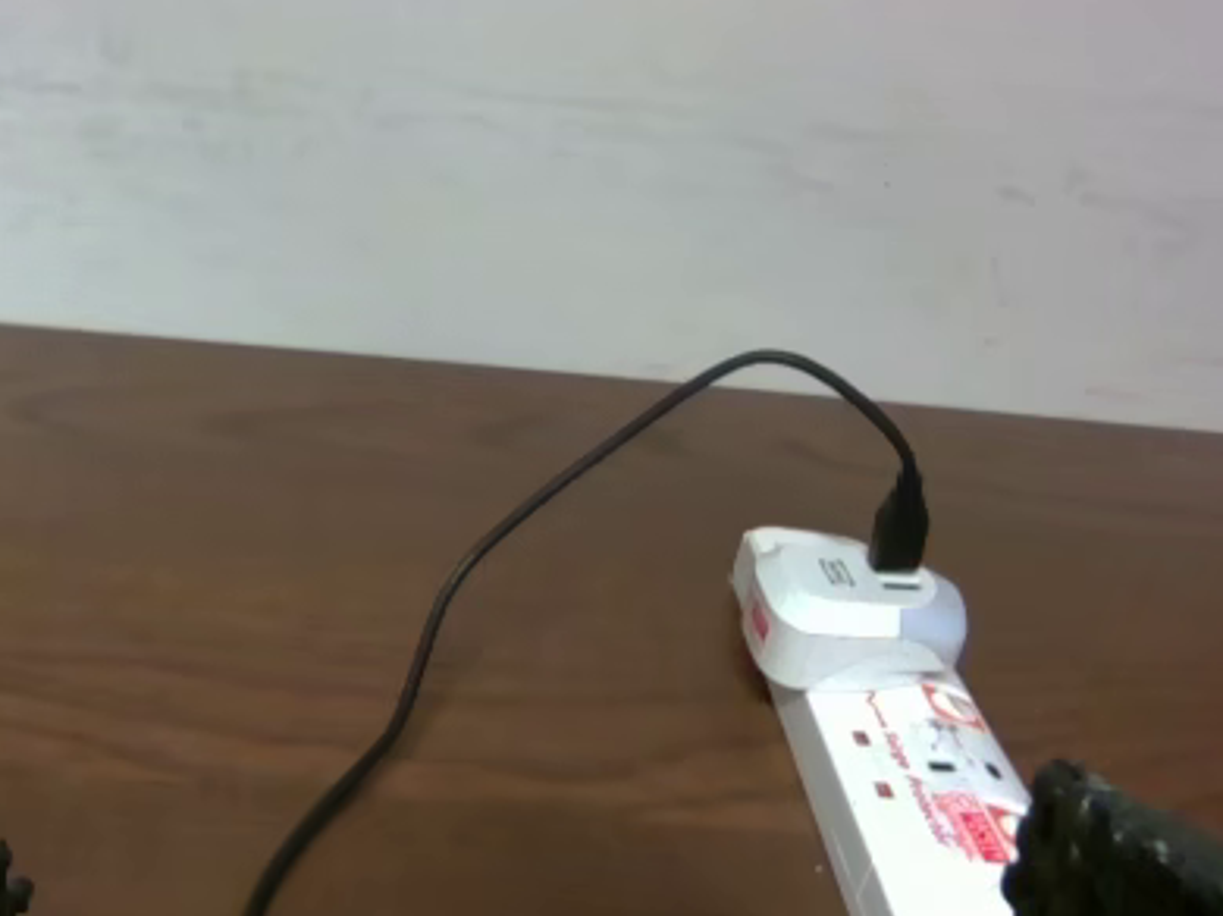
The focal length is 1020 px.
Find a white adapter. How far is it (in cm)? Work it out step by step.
Pixel: (854, 632)
Endpoints: (812, 805), (996, 743)
Apparent size = √((996 - 812)² + (805 - 743)²) = 194 px
Real size ≈ 6.5 cm
Depth = focal length × real size / apparent size = 1020 × 6.5 / 194 = 34.2 cm
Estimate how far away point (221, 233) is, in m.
0.590
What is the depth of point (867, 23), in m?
0.524
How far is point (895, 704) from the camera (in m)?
0.333
